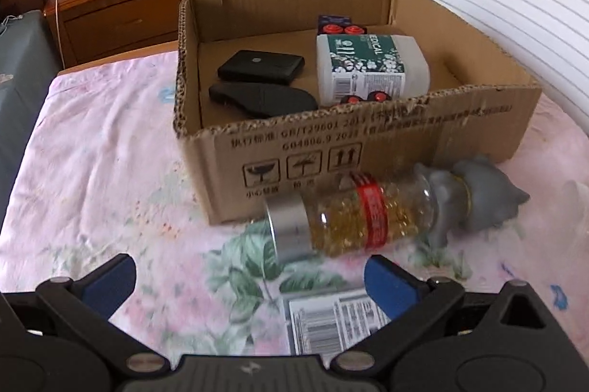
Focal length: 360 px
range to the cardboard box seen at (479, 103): 18.4 centimetres
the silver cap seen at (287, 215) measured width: 1.9 centimetres
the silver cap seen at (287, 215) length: 3.5 centimetres
